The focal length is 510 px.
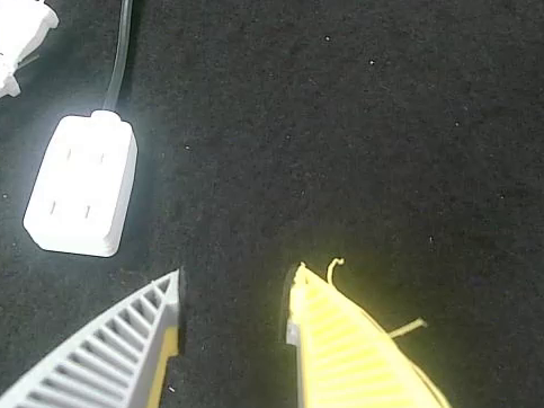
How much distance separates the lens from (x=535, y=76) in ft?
0.78

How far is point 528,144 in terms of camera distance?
8.73 inches

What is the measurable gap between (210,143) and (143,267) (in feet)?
0.19

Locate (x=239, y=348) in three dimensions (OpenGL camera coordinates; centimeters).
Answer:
(-1.1, -5.0, -17.7)

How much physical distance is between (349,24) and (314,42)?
20 mm

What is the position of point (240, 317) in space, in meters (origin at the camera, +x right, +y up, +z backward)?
(-0.011, -0.040, -0.181)

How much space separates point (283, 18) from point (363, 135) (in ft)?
0.23

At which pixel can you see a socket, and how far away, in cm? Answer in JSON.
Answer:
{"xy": [80, 200], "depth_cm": 17.0}

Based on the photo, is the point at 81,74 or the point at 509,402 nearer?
the point at 509,402

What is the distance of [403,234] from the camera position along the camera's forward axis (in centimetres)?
20.0

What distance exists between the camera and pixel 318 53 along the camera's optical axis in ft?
0.76

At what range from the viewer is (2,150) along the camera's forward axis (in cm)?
19.6

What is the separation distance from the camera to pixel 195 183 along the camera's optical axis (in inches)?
7.86

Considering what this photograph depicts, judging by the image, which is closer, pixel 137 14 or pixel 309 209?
pixel 309 209

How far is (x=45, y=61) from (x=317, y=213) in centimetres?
13.3

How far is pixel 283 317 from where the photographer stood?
182mm

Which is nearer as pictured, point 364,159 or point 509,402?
point 509,402

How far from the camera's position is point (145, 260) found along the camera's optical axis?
0.18 metres

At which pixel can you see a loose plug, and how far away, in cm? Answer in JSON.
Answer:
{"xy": [23, 7], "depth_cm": 18.8}
